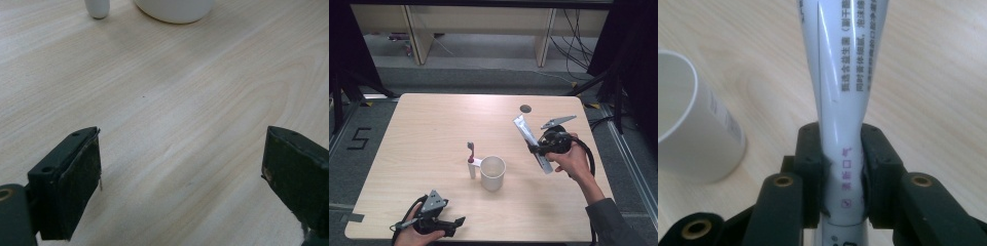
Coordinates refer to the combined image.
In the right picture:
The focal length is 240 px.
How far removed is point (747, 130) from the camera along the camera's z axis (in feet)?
0.796

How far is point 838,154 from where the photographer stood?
0.082m

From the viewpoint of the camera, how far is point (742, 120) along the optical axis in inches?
9.76

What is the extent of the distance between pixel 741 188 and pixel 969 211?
0.639 feet

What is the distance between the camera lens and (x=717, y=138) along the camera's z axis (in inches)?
7.07

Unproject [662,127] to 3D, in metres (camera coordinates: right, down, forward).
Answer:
(-0.139, 0.004, 0.206)

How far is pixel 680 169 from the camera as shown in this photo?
0.564 ft

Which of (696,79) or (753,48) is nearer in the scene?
(696,79)

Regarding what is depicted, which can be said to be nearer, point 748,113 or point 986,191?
point 986,191

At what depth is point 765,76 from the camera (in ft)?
0.888

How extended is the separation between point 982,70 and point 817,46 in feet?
0.802

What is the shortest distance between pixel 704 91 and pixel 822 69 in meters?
0.113

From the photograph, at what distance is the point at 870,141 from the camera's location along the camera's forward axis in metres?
0.086

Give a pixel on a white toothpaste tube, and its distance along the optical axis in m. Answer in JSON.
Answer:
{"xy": [841, 76], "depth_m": 0.078}

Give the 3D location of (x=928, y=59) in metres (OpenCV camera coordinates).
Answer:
(0.114, -0.069, 0.265)

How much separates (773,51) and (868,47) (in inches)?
8.98

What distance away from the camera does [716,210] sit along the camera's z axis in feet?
0.691

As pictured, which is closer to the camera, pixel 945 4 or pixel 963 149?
pixel 963 149
